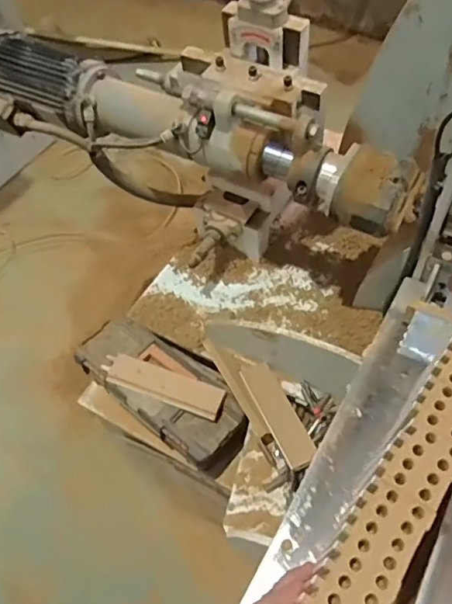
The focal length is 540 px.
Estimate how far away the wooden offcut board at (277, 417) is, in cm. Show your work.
Edges: (248, 364), (306, 467)
Actual size ≈ 16.9 cm
Size in the image = √((306 - 248)² + (467 - 364)²) = 118 px
Depth = focal length · actual size / size in the image = 540 · 16.9 / 118 = 77.3 cm
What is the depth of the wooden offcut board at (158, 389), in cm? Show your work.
Edges: (103, 365), (220, 409)
Actual size ≈ 18.3 cm
Size in the image = √((220 - 103)² + (409 - 365)²) = 125 px
Depth = focal length · actual size / size in the image = 540 · 18.3 / 125 = 79.1 cm
